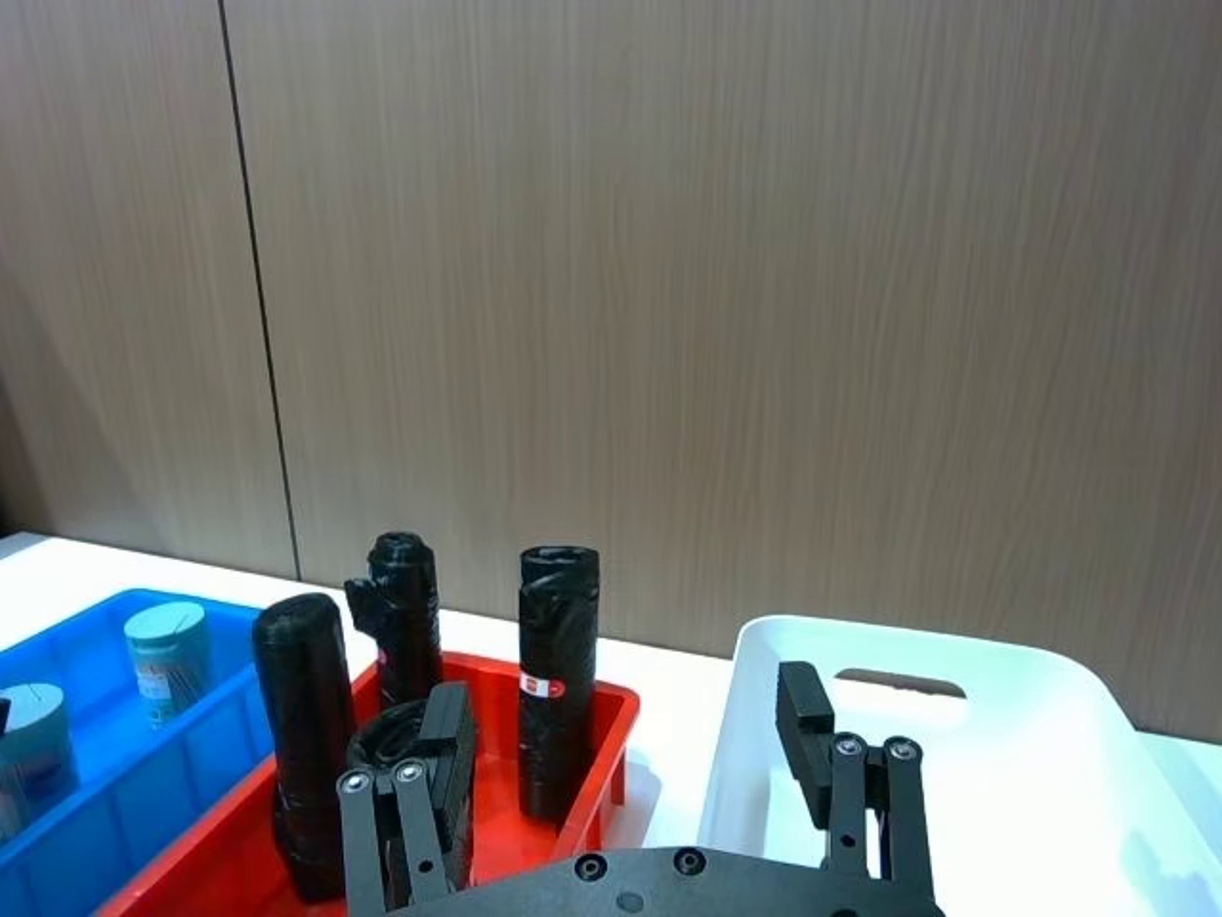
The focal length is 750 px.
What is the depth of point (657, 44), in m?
0.495
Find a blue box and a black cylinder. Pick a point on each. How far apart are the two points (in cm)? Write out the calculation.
Blue box: pixel (149, 782), depth ≈ 40.9 cm
Black cylinder: pixel (558, 597), depth ≈ 41.2 cm
Difference across the image ≈ 24.7 cm
Depth difference = 41.2 − 40.9 = 0.3 cm
Straight-line distance = √(difference across the image² + depth difference²) = √(24.7² + 0.3²) = 24.7 cm
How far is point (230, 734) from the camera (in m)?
0.466
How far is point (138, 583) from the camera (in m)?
0.728
